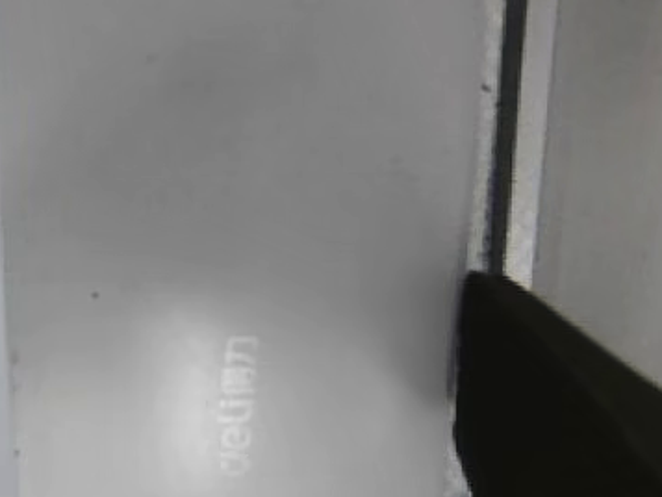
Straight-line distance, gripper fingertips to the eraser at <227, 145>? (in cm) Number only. 2.6
